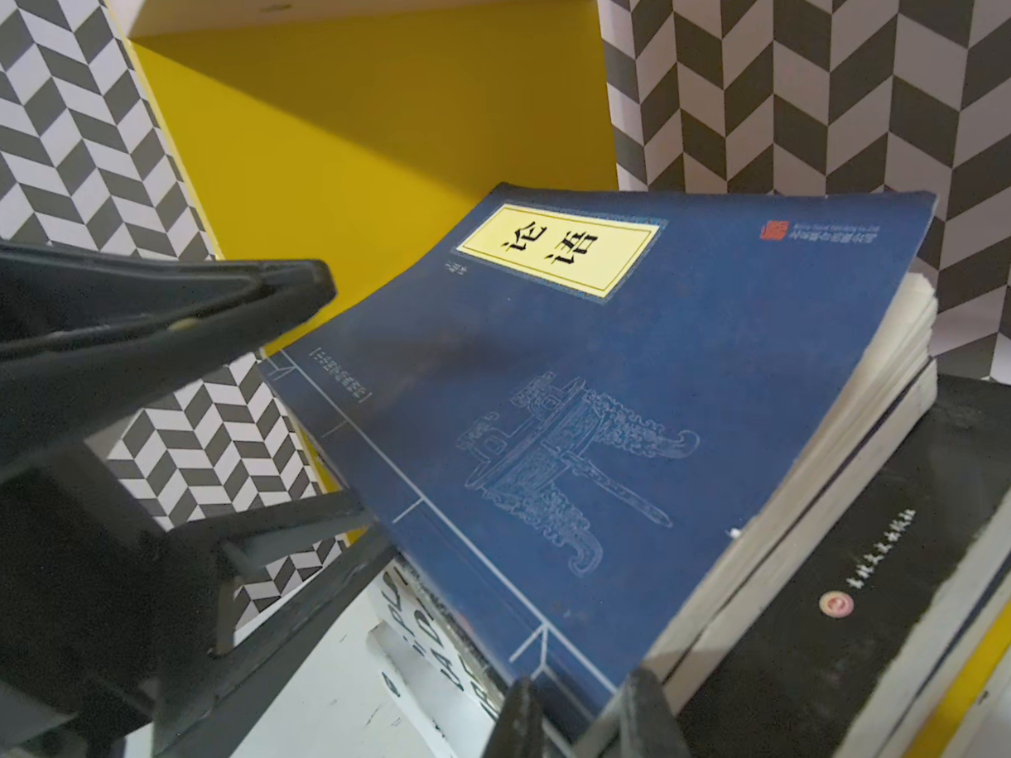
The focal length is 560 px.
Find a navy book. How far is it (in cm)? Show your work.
Location: (617, 391)
Opposite edges: (404, 557), (846, 197)
Size in the image = sqrt((846 - 404)**2 + (557 - 197)**2) = 570 px
True size ~ 14.9 cm
Distance = focal length * true size / size in the image = 560 * 14.9 / 570 = 14.6 cm
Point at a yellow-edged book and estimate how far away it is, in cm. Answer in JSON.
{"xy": [951, 688], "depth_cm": 13.1}
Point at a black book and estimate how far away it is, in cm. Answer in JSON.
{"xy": [864, 563], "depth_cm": 12.3}
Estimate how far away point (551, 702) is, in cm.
9.2
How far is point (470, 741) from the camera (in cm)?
18.0
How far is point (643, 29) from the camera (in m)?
0.335
